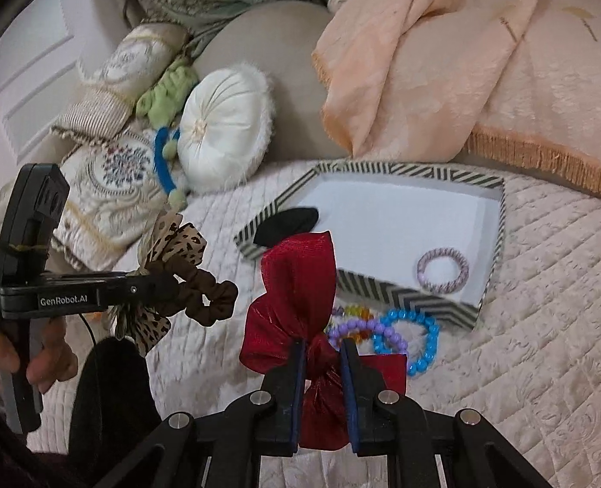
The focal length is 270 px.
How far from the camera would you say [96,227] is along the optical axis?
63.6cm

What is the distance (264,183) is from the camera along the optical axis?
62.0 cm

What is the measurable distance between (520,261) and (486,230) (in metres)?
0.061

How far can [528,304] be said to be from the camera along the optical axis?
0.581 feet

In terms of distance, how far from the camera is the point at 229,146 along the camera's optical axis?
60.5 centimetres

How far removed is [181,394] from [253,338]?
198mm

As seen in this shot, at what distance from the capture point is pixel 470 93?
29.9 cm

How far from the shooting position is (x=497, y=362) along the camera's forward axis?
0.508 ft

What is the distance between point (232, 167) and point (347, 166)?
1.020 feet

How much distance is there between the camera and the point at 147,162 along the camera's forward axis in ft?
2.475

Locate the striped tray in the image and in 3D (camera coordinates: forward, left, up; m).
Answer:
(498,240), at (0.212, -0.196, 0.010)

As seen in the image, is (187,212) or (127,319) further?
(187,212)

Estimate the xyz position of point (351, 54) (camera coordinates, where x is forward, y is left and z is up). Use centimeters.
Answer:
(41.1, -8.9, 37.0)

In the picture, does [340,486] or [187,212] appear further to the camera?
[187,212]

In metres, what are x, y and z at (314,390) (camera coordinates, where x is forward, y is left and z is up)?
(0.105, -0.005, -0.065)

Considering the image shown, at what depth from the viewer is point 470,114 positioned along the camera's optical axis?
31.7cm

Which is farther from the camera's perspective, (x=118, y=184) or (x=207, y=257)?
(x=118, y=184)

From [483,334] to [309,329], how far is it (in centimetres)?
16.5
